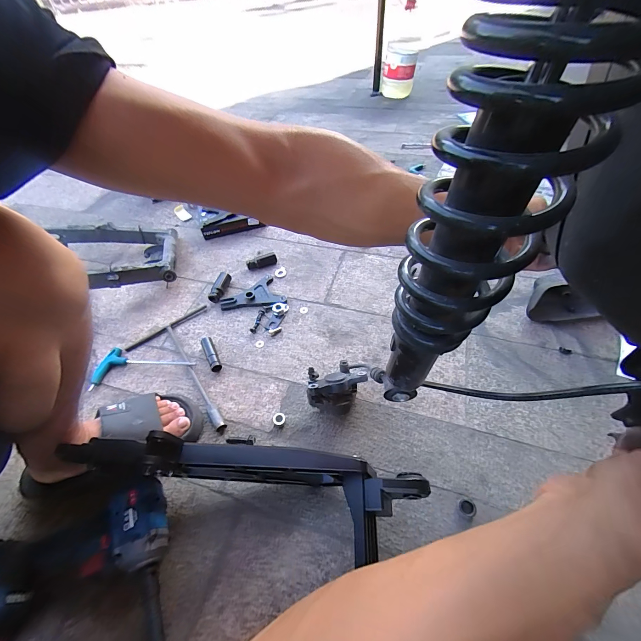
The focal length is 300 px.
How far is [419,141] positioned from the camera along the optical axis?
3.825ft

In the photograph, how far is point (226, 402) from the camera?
1.782 feet

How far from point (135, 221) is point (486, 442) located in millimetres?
1050

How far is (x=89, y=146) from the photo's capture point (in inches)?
7.65

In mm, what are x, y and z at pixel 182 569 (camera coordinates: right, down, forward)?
(-182, 328, 403)

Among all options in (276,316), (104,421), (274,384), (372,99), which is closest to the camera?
(104,421)

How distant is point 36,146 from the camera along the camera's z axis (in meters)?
0.182

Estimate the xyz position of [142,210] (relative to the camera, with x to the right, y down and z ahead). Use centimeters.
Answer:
(-55.0, -33.8, 94.0)

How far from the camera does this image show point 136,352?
62.2cm

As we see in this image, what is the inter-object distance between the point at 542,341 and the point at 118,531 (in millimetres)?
740

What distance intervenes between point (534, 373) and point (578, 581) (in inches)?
18.29

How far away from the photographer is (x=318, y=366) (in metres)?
0.582

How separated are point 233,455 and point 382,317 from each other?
0.398m

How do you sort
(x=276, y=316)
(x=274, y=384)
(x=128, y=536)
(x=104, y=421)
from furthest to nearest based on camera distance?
(x=276, y=316)
(x=274, y=384)
(x=104, y=421)
(x=128, y=536)

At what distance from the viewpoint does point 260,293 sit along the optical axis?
0.698 meters

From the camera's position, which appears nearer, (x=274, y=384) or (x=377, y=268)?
(x=274, y=384)

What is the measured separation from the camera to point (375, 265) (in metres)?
0.746

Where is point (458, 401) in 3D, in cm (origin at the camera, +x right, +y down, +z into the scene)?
(23.5, 13.8, 52.0)

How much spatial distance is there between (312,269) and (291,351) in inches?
9.28

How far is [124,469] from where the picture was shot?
0.380 metres

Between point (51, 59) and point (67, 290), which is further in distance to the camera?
point (67, 290)

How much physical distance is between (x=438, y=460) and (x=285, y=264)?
0.534 m

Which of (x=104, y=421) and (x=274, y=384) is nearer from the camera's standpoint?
(x=104, y=421)
